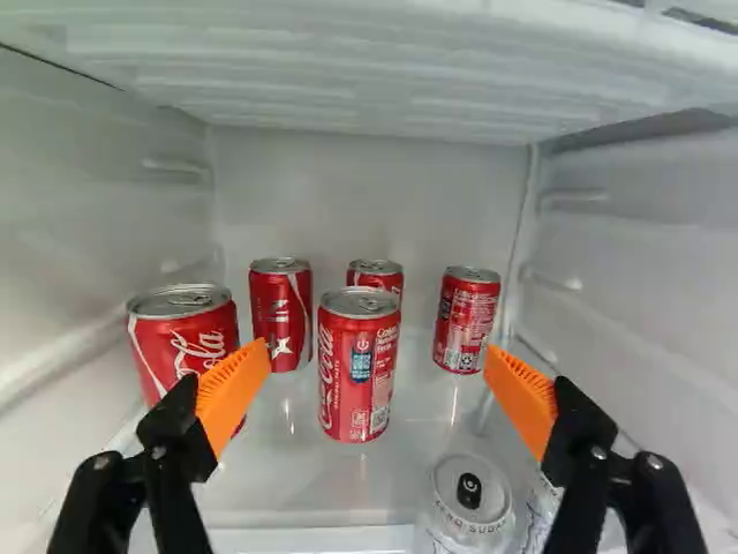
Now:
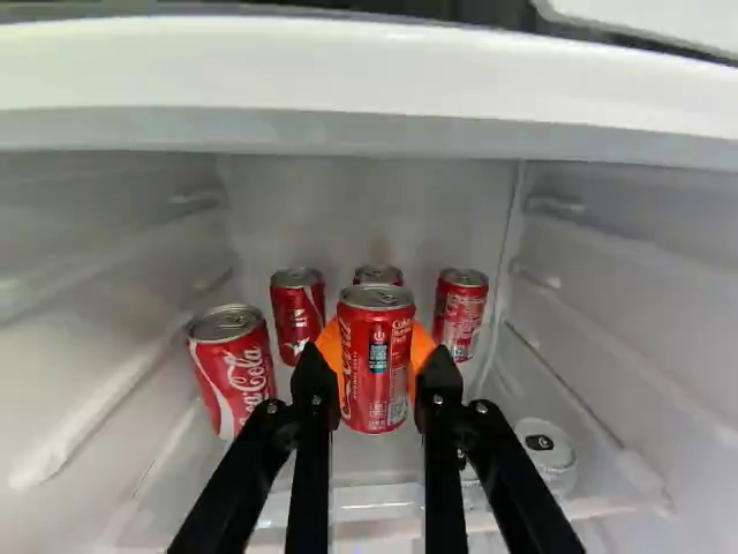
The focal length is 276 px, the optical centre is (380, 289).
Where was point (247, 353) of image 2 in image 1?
[203, 339]
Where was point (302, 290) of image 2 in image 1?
[286, 277]
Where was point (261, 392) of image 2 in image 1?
hidden
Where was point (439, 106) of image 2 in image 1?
out of view
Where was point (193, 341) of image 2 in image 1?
[133, 316]
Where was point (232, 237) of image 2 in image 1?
[215, 223]
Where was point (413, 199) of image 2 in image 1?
[416, 191]
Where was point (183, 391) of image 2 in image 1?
[131, 390]
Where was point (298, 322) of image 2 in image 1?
[278, 316]
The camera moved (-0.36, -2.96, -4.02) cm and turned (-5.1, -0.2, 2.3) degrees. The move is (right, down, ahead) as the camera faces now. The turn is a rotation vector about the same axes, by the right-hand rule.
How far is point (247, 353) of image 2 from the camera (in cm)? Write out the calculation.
In image 1: (203, 339)
Lens distortion: small
Corrected for the turn = (203, 339) rotated by (5.1, 0.2, -2.3) degrees = (208, 321)
Shift in x = 208 - 247 = -39 px
Pixels from centre = 208 - 380 = -172 px
Depth = (focal length * move right - pixels from centre * move ahead) / shift = (276 * (-0.36) - (-172) * (-4.02)) / (-39) = (-99.36 - 691.44) / (-39) = -790.8 / (-39) = 20.3 cm
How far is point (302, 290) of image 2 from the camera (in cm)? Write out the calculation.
In image 1: (286, 277)
Lens distortion: small
Corrected for the turn = (286, 277) rotated by (5.1, 0.2, -2.3) degrees = (285, 256)
Shift in y = 256 - 290 = -34 px
Pixels from centre = 256 - 289 = -33 px
Depth = (focal length * move down - pixels from centre * move ahead) / shift = (276 * (-2.96) - (-33) * (-4.02)) / (-34) = (-816.96 - 132.66) / (-34) = -949.62 / (-34) = 27.9 cm
